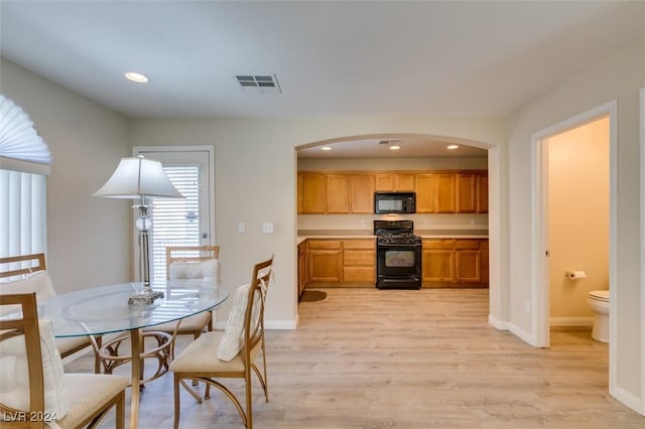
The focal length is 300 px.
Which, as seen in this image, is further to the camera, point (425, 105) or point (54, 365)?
point (425, 105)

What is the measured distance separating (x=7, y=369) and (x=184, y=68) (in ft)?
6.55

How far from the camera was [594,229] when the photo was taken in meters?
3.21

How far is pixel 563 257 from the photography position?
3.23 meters

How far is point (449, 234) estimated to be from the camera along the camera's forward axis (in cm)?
558

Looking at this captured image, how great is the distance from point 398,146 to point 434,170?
3.87ft

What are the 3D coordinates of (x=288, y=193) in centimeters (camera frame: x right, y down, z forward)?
(-38, -24, 339)

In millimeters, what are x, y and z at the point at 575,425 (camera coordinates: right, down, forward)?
(1517, 1264, 1780)

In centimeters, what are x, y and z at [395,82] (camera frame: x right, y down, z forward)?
(59, -107, 240)

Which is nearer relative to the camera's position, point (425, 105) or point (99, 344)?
point (99, 344)

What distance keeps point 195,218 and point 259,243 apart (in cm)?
80

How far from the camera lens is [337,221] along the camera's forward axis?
5.82m

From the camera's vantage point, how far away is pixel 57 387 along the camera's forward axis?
111 centimetres

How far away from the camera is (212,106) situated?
2975 mm

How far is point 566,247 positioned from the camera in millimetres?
3227

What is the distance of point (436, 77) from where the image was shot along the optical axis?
7.62ft

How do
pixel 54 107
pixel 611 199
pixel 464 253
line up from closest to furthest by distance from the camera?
1. pixel 611 199
2. pixel 54 107
3. pixel 464 253

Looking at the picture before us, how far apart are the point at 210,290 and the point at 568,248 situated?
3.64 metres

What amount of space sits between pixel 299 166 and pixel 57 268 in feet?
12.9

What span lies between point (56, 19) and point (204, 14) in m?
0.82

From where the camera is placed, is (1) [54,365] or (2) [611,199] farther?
(2) [611,199]

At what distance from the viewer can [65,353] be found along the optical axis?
1816mm

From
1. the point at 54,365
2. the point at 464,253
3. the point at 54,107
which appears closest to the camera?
the point at 54,365
